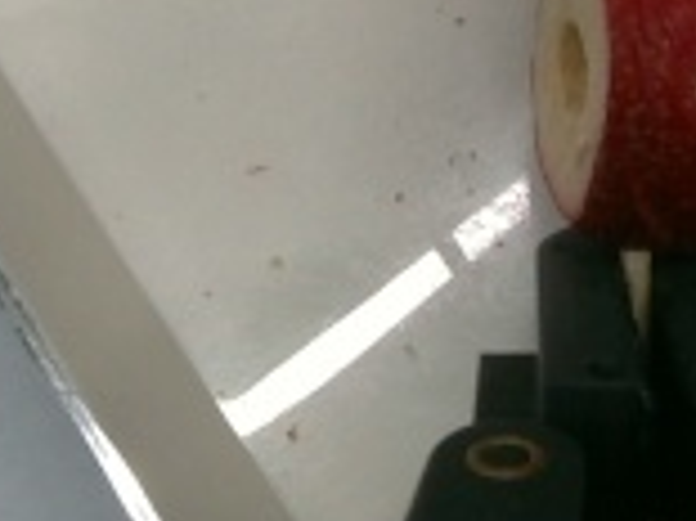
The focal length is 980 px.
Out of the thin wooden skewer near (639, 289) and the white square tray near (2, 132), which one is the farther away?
The white square tray

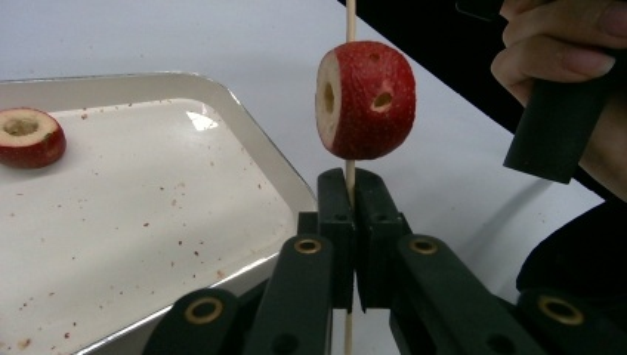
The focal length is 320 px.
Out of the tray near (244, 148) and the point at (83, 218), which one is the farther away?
The tray near (244, 148)

